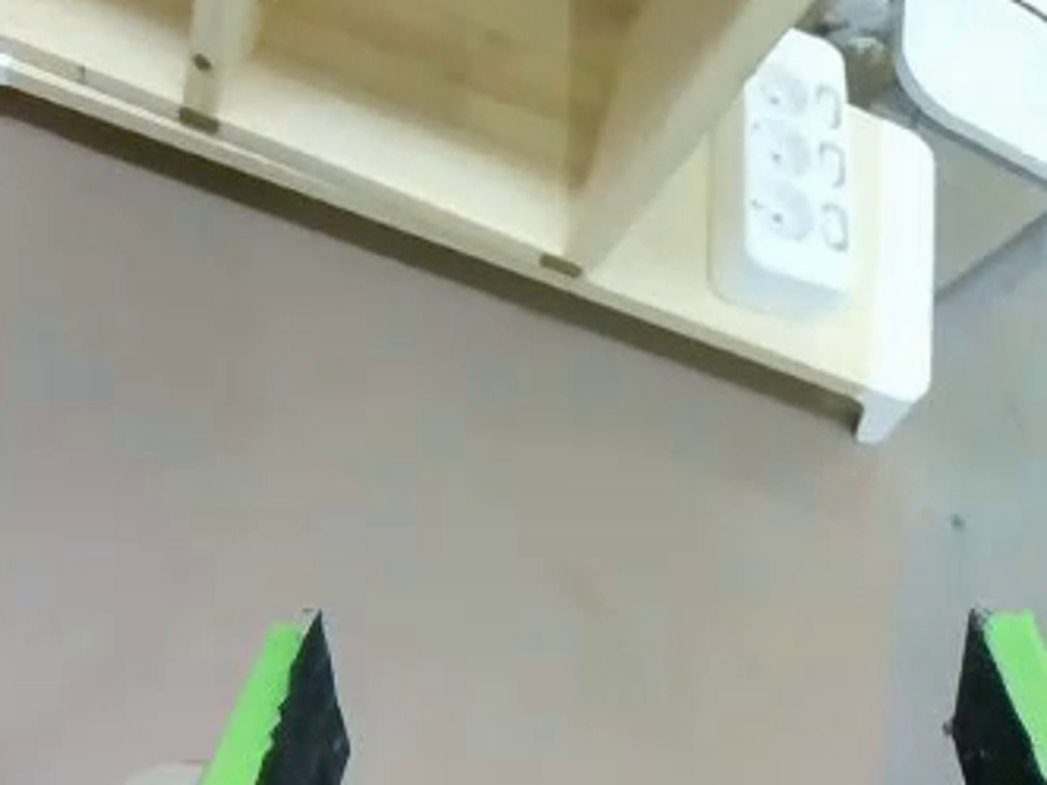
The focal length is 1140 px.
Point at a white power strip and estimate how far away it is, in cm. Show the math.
Location: (783, 187)
Edge pixels: (714, 173), (849, 173)
Apparent size = 849 − 714 = 135 px
True size ≈ 7.7 cm
Distance = focal length × true size / apparent size = 1140 × 7.7 / 135 = 65.0 cm
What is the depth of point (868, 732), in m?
0.584
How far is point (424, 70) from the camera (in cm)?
56.5
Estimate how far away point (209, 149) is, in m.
0.528
